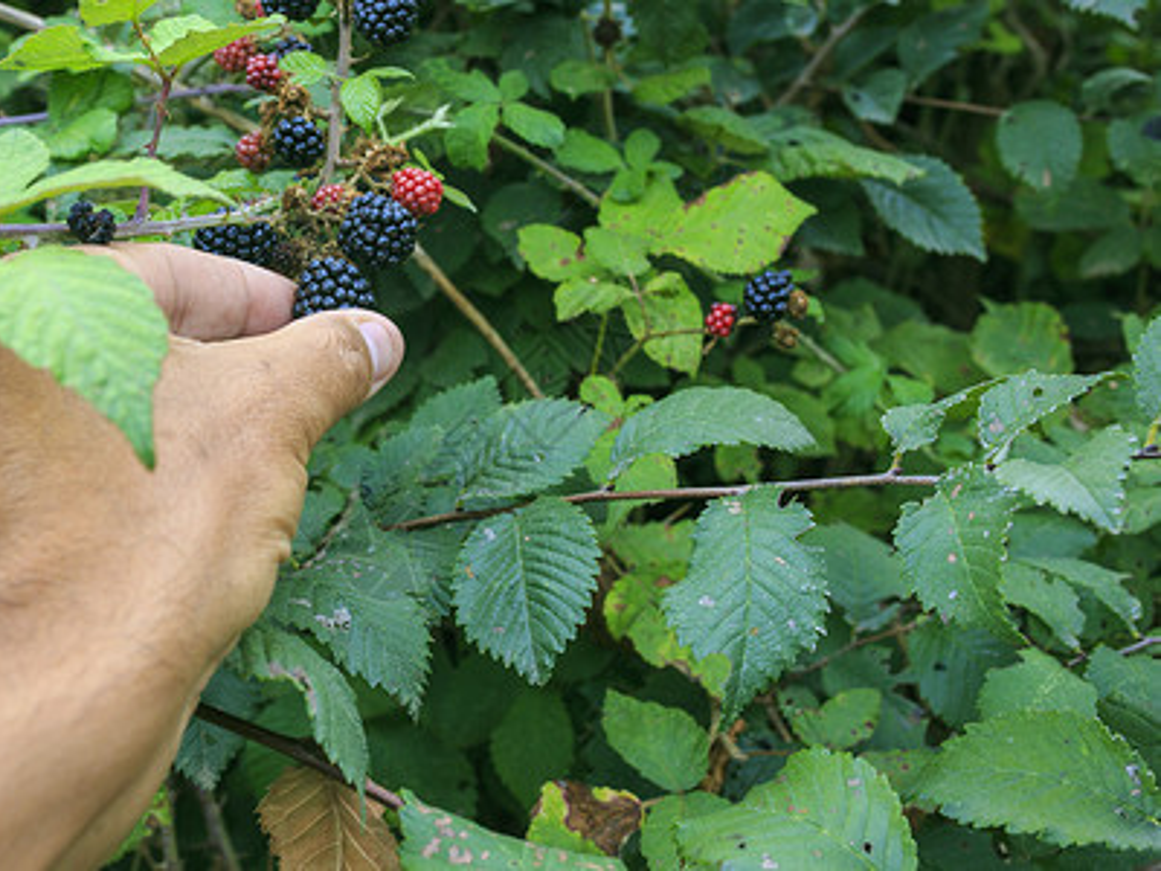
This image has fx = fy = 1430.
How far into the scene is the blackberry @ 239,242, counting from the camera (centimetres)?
approx. 37.5 centimeters
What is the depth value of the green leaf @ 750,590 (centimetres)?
approx. 34.0 centimeters
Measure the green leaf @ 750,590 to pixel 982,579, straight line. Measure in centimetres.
approx. 5.3 centimeters
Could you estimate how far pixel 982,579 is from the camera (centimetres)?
approx. 33.1 centimeters
